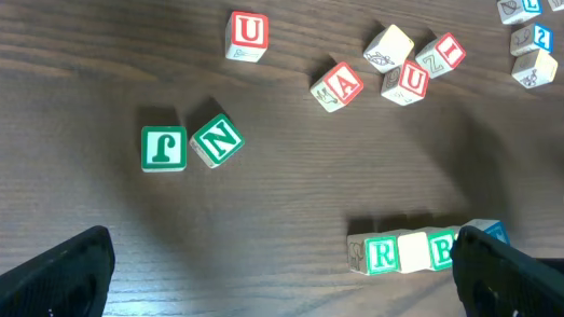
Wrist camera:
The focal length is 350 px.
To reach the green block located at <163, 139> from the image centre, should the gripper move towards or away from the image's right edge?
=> away from
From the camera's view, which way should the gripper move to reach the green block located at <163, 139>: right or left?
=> left
